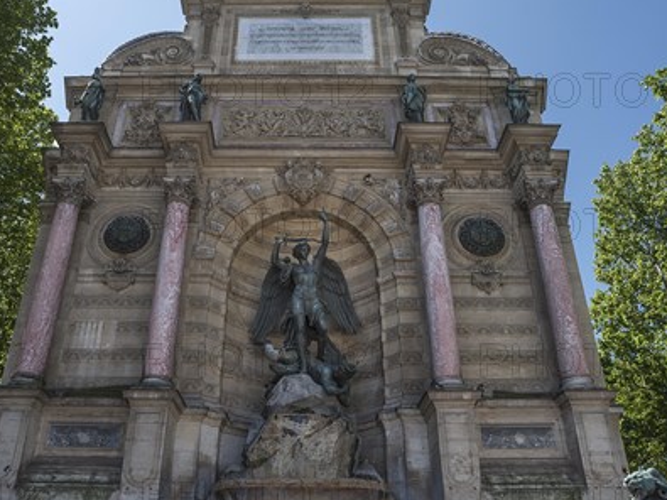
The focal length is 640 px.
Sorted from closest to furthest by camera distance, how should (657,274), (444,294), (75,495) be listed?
(75,495)
(444,294)
(657,274)

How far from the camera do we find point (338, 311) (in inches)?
576

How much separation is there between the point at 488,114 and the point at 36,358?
40.5 feet

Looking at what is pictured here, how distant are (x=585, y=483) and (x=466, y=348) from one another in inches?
133

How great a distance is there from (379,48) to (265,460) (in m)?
11.8

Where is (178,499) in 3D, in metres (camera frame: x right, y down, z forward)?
(-2.90, 4.64, 11.69)

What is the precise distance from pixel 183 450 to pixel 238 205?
5869 mm

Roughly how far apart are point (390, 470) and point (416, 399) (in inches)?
57.8

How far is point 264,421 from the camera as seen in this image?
1214 cm

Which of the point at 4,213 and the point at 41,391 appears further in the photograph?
the point at 4,213

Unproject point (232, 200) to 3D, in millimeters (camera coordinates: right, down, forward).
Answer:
(-2427, -1186, 15267)

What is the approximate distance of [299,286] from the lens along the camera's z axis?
13.9 m

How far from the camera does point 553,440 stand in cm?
1246

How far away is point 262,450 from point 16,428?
4.59 m

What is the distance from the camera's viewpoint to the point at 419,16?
18926 millimetres

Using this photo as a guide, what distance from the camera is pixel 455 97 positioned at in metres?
17.4

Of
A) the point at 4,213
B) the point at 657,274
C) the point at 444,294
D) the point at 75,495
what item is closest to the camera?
the point at 75,495

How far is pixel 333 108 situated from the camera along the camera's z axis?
16.9 metres

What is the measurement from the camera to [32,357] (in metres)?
12.3

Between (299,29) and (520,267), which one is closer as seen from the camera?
(520,267)

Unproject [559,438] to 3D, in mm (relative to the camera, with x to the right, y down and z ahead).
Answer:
(4365, 3643, 12456)

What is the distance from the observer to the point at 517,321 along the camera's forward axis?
1397 cm
